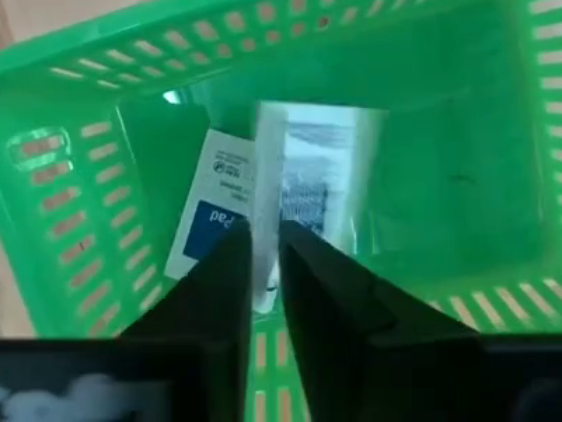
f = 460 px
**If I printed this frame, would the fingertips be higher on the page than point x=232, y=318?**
Yes.

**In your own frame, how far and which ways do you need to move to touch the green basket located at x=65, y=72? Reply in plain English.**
Go 4.8cm to the left, 3.9cm up and 1.1cm forward.

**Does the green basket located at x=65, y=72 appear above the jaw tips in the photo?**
Yes.

